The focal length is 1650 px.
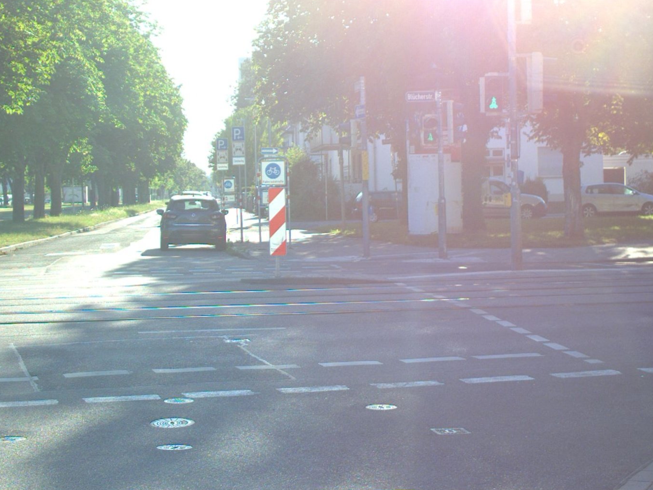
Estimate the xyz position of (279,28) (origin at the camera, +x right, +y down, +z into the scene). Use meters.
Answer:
(-1.56, -7.15, 54.57)

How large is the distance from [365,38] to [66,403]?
34007 millimetres

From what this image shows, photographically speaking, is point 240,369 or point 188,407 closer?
point 188,407

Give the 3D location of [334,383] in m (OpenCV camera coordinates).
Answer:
(0.06, 1.05, 12.50)

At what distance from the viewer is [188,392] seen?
479 inches

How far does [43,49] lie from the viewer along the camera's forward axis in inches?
2103

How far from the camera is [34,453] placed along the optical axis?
966 cm

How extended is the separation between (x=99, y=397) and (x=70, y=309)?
7.83 meters

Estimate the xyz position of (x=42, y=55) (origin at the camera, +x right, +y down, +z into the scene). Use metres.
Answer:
(-9.19, -6.09, 52.93)

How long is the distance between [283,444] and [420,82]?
29371 mm

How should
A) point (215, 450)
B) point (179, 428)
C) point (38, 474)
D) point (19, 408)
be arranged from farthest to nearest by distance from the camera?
point (19, 408)
point (179, 428)
point (215, 450)
point (38, 474)

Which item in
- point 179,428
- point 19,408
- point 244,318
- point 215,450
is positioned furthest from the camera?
point 244,318

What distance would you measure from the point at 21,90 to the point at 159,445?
45.9 m

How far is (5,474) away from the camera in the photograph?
29.6 ft

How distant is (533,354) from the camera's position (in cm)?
1410

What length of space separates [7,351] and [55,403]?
351cm

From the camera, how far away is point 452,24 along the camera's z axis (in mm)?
37025

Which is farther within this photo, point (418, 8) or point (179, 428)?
point (418, 8)

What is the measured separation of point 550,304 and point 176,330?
470 cm

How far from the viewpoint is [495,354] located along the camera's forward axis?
14312 mm

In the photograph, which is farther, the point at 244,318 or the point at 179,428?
the point at 244,318

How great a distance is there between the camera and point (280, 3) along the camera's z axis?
5659cm

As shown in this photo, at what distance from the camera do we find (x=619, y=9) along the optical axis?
31.9 m
